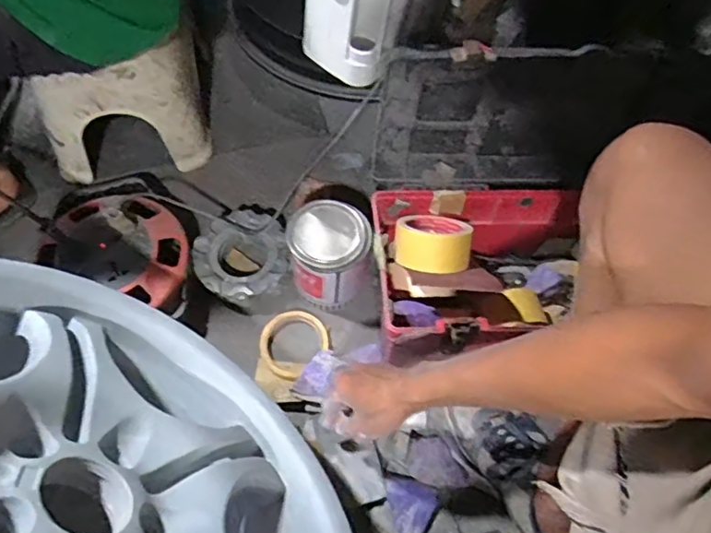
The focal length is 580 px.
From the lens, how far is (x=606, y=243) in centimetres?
52.5

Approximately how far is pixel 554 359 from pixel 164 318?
389mm

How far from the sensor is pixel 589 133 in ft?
2.284

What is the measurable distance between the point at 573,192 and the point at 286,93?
50.1cm

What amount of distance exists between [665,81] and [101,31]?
24.29 inches

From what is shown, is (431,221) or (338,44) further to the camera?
(431,221)

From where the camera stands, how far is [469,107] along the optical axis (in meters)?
0.648

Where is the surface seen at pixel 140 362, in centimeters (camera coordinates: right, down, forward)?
(-22.6, 10.1, 60.2)

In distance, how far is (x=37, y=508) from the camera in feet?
1.261

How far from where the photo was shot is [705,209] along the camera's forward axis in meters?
0.481

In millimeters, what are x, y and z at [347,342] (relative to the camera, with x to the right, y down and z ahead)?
(-12, 104, 798)

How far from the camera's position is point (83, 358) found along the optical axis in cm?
52.0

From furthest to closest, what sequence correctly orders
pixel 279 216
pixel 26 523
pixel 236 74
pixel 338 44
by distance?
1. pixel 236 74
2. pixel 279 216
3. pixel 338 44
4. pixel 26 523

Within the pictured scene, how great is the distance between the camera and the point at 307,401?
729 mm

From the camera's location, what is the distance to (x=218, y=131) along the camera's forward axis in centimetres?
93.5

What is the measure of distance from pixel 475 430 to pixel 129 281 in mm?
470

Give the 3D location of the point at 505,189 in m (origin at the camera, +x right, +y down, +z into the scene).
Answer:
(0.198, -0.102, 0.770)

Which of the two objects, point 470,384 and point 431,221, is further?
point 431,221

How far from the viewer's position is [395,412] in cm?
56.6

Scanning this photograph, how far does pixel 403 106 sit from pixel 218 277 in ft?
1.105

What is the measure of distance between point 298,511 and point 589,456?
28.0 cm

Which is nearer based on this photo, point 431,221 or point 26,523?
point 26,523

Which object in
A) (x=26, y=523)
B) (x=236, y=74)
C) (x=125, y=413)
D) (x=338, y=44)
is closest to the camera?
(x=26, y=523)
